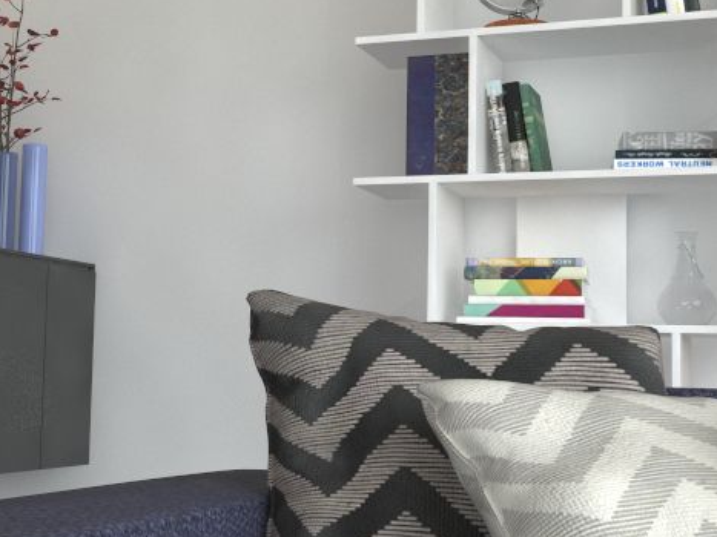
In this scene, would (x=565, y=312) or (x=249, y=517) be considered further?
(x=565, y=312)

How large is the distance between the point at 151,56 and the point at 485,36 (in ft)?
3.62

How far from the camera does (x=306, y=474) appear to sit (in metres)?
1.20

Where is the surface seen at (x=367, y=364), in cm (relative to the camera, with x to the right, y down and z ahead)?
(1, 9, 124)

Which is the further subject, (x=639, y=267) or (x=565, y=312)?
(x=639, y=267)

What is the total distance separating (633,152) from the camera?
128 inches

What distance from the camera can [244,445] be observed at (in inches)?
148

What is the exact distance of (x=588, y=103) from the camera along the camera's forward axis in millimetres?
3548

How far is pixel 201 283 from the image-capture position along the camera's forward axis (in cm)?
384

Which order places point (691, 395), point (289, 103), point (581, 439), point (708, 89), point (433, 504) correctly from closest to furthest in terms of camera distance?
point (581, 439) < point (433, 504) < point (691, 395) < point (708, 89) < point (289, 103)

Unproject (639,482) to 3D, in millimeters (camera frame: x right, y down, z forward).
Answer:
(209, 160, 1049)

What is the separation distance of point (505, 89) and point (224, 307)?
1.01 meters

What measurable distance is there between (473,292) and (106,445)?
1159mm

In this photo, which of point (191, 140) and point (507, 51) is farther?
point (191, 140)

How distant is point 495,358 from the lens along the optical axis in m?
1.27

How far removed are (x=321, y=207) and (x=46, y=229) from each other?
88 cm

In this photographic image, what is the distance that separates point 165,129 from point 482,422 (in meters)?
2.93

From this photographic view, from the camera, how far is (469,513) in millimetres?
1180

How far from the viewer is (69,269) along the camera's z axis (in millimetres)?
3768

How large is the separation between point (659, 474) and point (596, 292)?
244 cm

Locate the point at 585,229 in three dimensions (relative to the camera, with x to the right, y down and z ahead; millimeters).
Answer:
(568, -100, 3492)

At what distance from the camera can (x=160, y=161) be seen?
391 cm

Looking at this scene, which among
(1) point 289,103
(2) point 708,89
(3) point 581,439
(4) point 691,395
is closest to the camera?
(3) point 581,439
